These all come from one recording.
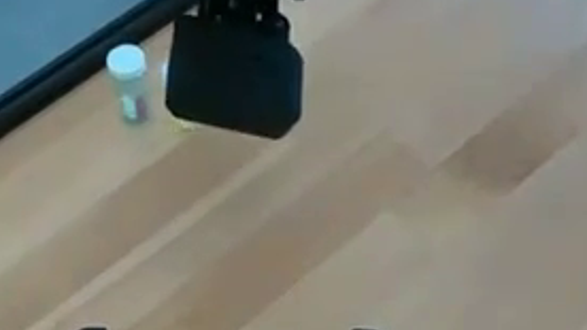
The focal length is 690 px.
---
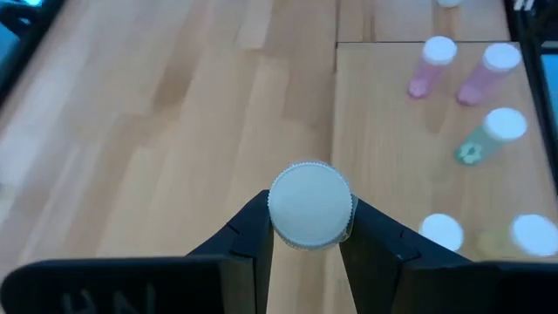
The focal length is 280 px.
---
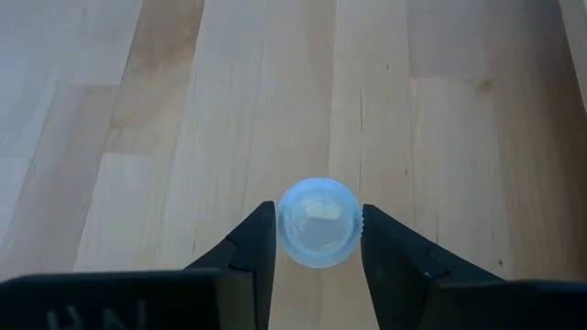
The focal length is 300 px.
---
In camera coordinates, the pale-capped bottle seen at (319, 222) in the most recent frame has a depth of 10.1 cm.
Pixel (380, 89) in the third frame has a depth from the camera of 18.1 cm.
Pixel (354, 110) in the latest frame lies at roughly 17.8 cm from the camera.
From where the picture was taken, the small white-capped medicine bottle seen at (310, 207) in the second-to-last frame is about 9.0 cm away.
